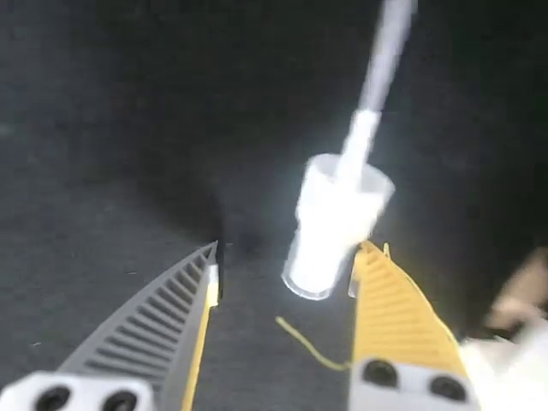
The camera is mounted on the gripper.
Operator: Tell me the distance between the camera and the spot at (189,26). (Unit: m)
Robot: 0.116 metres
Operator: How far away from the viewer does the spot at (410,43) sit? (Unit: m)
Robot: 0.120 metres
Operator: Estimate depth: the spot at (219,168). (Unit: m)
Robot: 0.137 metres
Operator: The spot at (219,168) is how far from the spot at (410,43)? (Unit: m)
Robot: 0.073 metres
